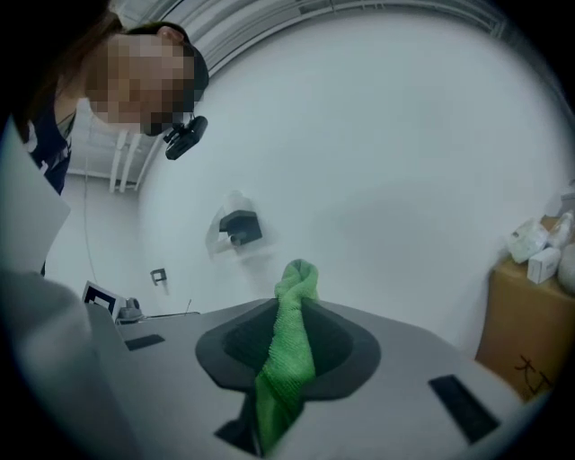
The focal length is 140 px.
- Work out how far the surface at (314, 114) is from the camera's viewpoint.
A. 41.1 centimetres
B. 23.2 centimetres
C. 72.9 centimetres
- A.
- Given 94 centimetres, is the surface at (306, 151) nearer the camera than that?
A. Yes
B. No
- A.
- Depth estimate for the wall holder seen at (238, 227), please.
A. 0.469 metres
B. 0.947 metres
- A.
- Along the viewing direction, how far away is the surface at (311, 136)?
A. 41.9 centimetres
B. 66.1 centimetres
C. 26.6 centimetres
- A.
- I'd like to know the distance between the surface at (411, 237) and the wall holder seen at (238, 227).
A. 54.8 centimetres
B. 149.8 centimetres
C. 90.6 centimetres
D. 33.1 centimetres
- A.
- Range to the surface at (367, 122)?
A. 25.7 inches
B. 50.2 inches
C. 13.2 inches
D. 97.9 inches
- C.
